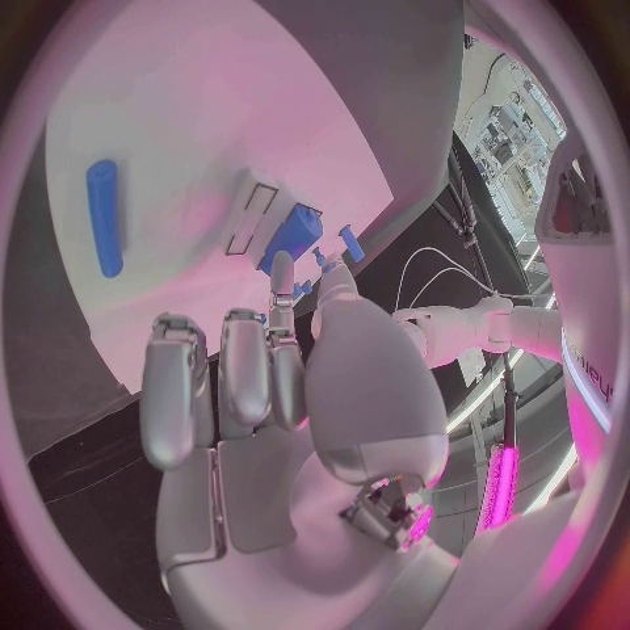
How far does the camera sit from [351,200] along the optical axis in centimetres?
19.6

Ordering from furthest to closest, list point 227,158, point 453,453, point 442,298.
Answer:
point 453,453
point 442,298
point 227,158

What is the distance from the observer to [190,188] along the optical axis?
0.076 m

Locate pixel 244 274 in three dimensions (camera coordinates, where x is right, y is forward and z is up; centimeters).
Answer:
(-6.9, 18.7, 3.5)

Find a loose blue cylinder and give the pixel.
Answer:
(104,217)

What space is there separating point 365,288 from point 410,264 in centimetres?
20.9

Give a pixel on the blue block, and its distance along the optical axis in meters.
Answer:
(293,235), 0.128 meters

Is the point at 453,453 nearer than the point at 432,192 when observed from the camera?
No

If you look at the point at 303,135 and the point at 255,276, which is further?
the point at 255,276

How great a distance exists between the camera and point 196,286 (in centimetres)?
14.5

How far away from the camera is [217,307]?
201 millimetres

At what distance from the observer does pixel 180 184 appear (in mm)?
70

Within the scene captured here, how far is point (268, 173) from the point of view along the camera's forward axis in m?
0.102

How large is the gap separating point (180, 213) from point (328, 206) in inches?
5.67

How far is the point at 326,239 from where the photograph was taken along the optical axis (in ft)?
0.793

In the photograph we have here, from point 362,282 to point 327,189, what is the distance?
2.104 ft

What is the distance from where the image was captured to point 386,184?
8.34 inches

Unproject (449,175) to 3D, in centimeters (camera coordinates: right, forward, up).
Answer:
(50.3, 44.1, 39.9)

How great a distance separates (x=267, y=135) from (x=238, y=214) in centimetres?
4.4
